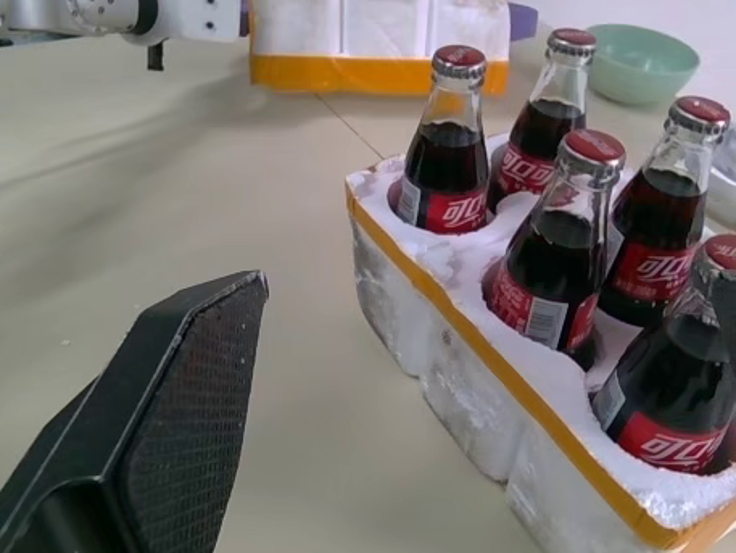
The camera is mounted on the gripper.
[request] Along the viewing direction, how far away is point (701,145)?
A: 47.3 centimetres
B: 28.5 centimetres
[reply] B
[request] Can you tell how far point (596,529) is from the camera?
A: 7.5 centimetres
B: 13.9 centimetres
C: 25.6 centimetres
D: 47.3 centimetres
[reply] C
[request] Could you tell me how far apart point (701,145) and point (485,526) really are?
A: 21.0 centimetres
B: 13.5 centimetres
[reply] A
[request] Which sits in front relative to the camera, point (437,103) or point (205,81)?
A: point (437,103)
B: point (205,81)
[reply] A
[request] Checking: how far is point (485,526) from my camera right now?
A: 31.7 centimetres
B: 47.5 centimetres
[reply] A
